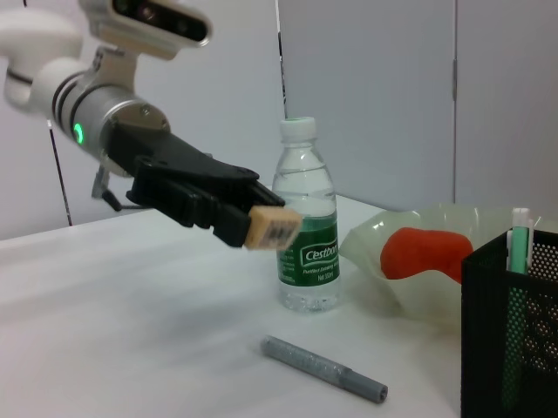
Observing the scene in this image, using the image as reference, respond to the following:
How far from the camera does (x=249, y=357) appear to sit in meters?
0.427

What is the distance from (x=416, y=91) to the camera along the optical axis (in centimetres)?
69.7

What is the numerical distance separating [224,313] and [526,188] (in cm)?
35.3

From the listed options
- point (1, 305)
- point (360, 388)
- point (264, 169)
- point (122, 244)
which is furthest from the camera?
point (264, 169)

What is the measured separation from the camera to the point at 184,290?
56.9cm

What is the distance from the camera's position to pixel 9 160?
815mm

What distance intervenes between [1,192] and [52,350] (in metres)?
0.449

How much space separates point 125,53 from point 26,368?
0.269 m

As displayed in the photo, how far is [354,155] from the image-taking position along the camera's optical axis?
0.842 meters

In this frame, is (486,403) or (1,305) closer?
(486,403)

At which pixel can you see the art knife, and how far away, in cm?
(324,370), 38.3 cm

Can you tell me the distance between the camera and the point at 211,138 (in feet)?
3.093

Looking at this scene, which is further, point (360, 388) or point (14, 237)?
point (14, 237)

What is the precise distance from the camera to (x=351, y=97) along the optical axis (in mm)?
816

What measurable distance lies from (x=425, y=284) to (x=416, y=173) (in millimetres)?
340

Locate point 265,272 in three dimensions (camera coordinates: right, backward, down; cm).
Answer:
(-2.2, -60.0, 7.1)

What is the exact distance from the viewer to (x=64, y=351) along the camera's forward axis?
18.23 inches

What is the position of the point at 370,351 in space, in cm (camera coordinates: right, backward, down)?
(6.8, -42.1, 11.2)
